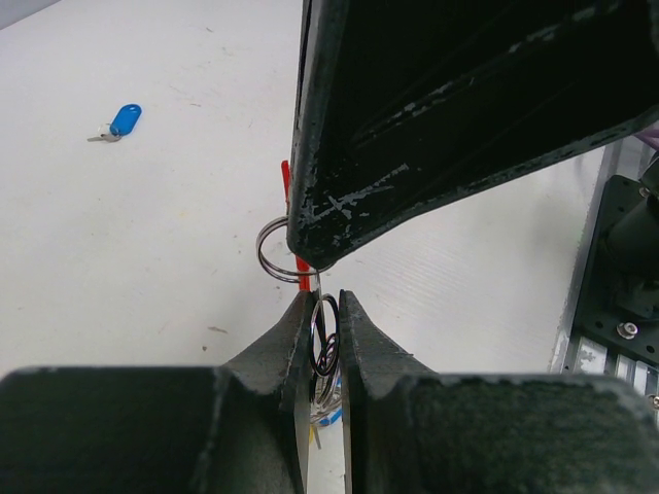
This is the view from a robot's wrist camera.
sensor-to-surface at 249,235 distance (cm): 35.3
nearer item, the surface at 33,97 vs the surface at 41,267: surface at 41,267
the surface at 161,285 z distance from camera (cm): 32.1
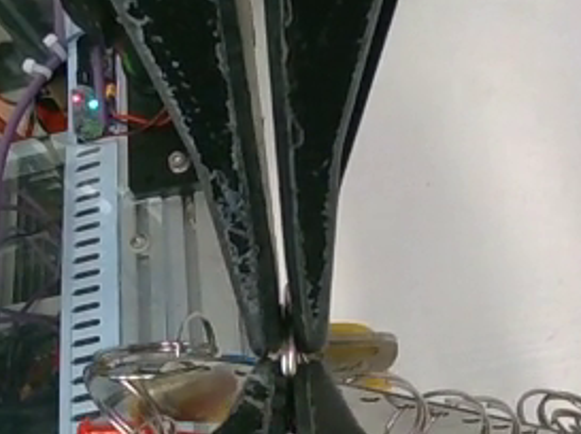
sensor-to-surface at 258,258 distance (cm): 12.9
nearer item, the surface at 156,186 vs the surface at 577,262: surface at 577,262
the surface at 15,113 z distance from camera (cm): 55.3
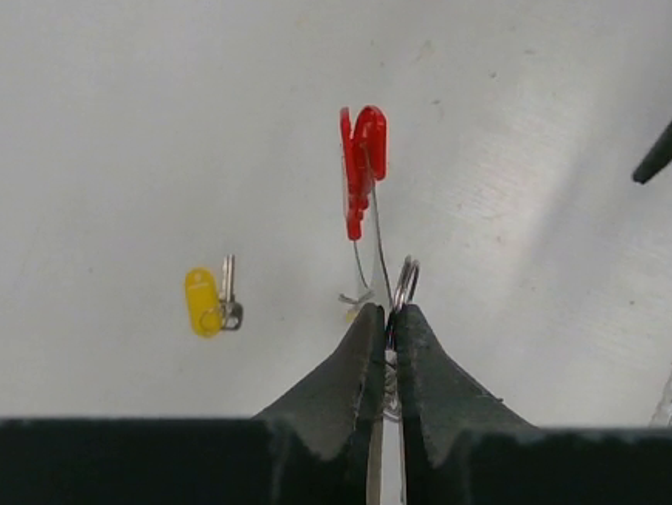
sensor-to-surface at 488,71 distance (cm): 40.8
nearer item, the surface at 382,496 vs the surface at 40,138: surface at 382,496
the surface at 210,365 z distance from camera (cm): 43.2
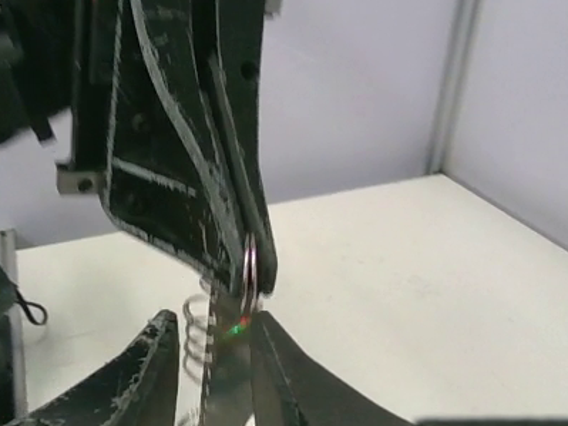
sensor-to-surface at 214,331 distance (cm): 16.9
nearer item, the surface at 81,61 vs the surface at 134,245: surface at 81,61
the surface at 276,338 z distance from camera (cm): 11.9
